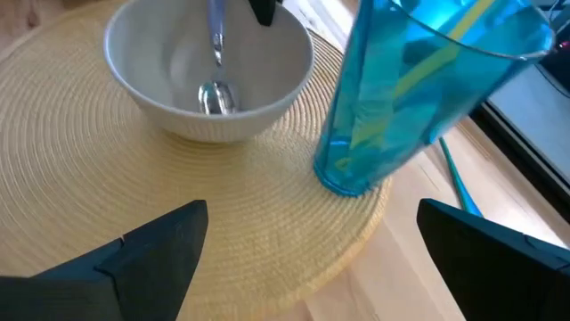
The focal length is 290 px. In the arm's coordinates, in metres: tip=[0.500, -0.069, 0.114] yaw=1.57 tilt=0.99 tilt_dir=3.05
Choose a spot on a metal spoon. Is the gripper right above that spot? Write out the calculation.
Metal spoon: at (216, 96)
Spot straight below the gripper: (281, 284)
Offset right in the image ≈ -0.066 m
Offset up in the image ≈ 0.150 m
Image right, in the arm's axes = (cos(yaw), sin(yaw)) = (cos(1.57), sin(1.57)) = (0.001, 1.000)
Image up, in the arm's axes = (-sin(yaw), cos(yaw)) = (-1.000, 0.001)
Move = offset right × image right + offset up × image up = -0.066 × (0.001, 1.000) + 0.150 × (-1.000, 0.001) = (-0.150, -0.066) m
New position = tip + move = (0.500, -0.069) + (-0.150, -0.066) = (0.350, -0.135) m
Length of the move = √((-0.150)² + (-0.066)²) = 0.164 m
Lined up (within 0.02 m)? 0.164 ≥ 0.02, so no
